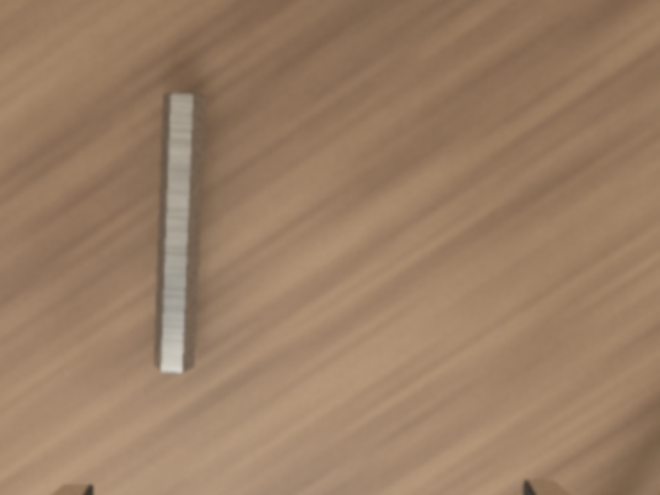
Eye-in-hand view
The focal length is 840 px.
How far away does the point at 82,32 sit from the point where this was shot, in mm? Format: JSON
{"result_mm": 132}

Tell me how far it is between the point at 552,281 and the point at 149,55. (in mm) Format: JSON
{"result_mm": 77}

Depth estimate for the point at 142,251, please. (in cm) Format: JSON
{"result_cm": 13.9}

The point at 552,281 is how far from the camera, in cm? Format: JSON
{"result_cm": 14.4}

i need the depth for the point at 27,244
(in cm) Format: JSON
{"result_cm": 13.8}

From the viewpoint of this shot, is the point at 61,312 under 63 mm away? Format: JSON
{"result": false}

